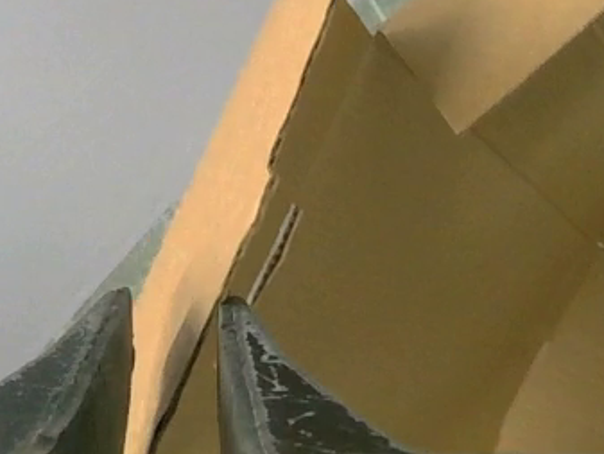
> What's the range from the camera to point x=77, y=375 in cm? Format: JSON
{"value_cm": 9.7}
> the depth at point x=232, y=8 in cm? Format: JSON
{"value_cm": 66.7}
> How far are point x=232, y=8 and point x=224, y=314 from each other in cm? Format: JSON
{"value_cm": 57.9}
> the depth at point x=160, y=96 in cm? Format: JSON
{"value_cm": 68.0}
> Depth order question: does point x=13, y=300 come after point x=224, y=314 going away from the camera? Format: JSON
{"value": true}
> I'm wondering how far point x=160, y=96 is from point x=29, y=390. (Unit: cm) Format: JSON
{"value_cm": 61.1}
